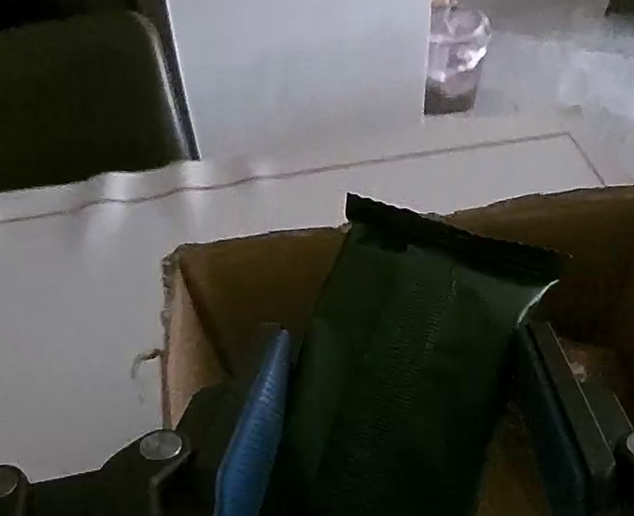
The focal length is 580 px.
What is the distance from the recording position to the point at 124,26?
1.554 feet

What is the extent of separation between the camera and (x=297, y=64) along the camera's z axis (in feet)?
4.282

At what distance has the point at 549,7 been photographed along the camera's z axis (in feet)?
6.972

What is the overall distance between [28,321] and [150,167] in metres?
0.194

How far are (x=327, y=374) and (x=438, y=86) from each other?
1543mm

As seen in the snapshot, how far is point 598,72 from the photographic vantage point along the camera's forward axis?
1804mm

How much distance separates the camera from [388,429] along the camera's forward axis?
10.6 centimetres

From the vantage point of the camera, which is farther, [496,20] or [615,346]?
[496,20]

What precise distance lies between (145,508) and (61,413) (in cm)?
32.7

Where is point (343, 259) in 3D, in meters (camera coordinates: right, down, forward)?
(0.006, 0.000, 0.124)

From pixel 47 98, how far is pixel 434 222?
0.485m

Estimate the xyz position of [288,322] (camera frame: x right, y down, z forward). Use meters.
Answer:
(-0.014, 0.030, 0.262)

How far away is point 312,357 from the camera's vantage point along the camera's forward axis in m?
0.116

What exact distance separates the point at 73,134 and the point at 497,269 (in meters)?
0.487

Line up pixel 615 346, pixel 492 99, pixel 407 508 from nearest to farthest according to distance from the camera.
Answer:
pixel 407 508, pixel 615 346, pixel 492 99

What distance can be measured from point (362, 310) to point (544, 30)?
226.9 centimetres

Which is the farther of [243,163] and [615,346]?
[243,163]

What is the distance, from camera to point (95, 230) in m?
0.452

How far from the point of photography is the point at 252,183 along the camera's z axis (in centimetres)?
47.4

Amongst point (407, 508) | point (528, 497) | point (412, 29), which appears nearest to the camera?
point (407, 508)

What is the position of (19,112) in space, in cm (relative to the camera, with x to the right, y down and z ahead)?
(-29.3, -12.9, 49.2)

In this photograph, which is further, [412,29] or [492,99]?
[492,99]

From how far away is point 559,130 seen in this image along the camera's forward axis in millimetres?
493
